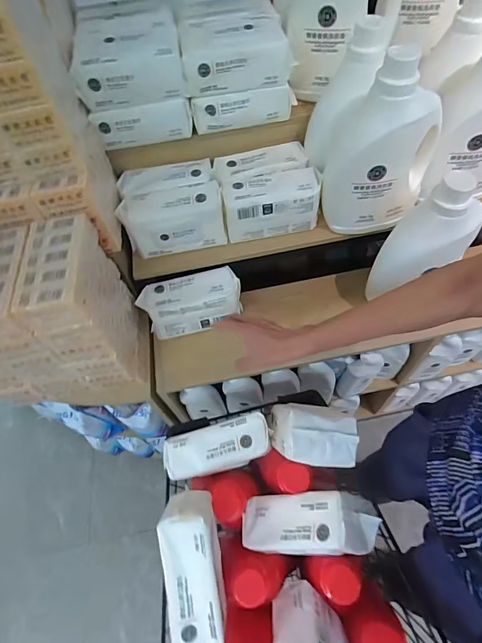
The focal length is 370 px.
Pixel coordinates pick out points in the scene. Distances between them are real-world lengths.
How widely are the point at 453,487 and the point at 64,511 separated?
1.344 metres

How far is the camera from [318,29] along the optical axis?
24.62 inches

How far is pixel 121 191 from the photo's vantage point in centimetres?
71.1

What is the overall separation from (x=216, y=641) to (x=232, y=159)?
80.0 cm

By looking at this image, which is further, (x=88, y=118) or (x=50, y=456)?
(x=50, y=456)

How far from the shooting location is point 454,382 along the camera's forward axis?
3.688 feet

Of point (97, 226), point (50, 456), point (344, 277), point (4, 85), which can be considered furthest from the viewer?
point (50, 456)

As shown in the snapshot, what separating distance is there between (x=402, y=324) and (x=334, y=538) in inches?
12.41

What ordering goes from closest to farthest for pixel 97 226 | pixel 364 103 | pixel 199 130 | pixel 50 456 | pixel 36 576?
pixel 364 103, pixel 97 226, pixel 199 130, pixel 36 576, pixel 50 456

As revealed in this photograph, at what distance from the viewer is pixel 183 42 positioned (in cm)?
60.2

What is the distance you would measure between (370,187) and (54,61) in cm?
56.9

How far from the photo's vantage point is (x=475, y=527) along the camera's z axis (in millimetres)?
377

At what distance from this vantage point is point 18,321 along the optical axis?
51.8cm

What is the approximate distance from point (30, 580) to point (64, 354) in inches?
43.33

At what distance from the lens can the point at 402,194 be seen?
0.669m

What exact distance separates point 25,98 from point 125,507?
50.63 inches

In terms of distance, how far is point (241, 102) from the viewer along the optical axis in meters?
0.663

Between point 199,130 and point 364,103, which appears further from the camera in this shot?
point 199,130

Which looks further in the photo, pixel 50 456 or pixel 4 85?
pixel 50 456

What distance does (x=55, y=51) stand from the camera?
0.576m

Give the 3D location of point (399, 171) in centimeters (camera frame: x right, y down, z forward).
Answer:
(27.5, -26.1, 62.2)

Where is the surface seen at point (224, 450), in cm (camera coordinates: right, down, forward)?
(-2.8, 22.1, 65.2)

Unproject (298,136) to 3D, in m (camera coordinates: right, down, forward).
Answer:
(0.124, -0.398, 0.765)
